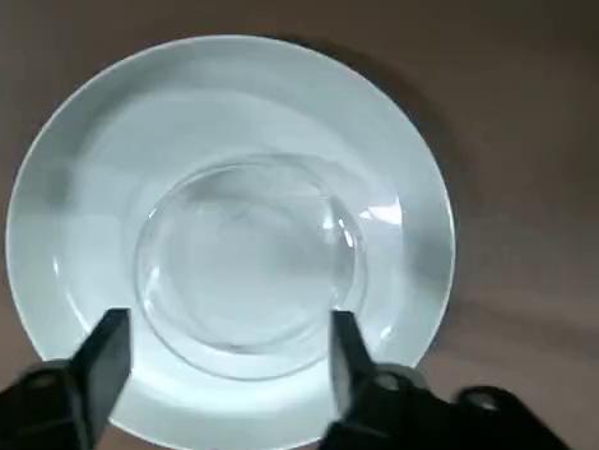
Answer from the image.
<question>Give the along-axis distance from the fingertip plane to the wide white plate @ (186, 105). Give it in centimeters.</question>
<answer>5.2 cm</answer>
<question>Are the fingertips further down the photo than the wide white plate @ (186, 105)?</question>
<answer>yes</answer>
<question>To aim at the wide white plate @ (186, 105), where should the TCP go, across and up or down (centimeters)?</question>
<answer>2.1 cm to the left; 7.0 cm up</answer>
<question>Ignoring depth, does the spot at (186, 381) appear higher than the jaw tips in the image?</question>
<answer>no</answer>
